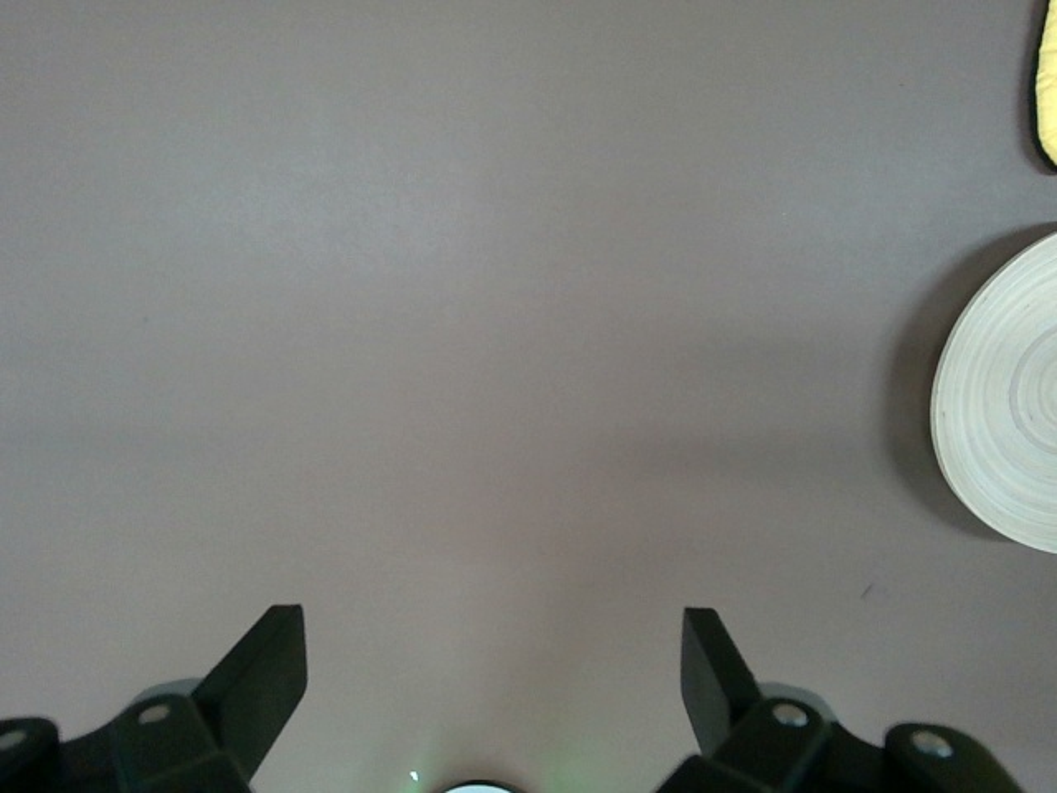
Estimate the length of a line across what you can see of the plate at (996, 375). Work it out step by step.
Real size: about 23.6 cm
Edge pixels: (994, 275), (994, 529)
Apparent size = 529 - 275 = 254 px
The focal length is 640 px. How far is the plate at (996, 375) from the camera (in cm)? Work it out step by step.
Distance = focal length * real size / apparent size = 640 * 23.6 / 254 = 59.5 cm
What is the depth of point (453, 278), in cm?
58.7
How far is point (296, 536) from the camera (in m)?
0.646
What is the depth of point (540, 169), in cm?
56.5
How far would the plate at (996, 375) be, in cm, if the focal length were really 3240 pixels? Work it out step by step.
Distance = focal length * real size / apparent size = 3240 * 23.6 / 254 = 301.0 cm
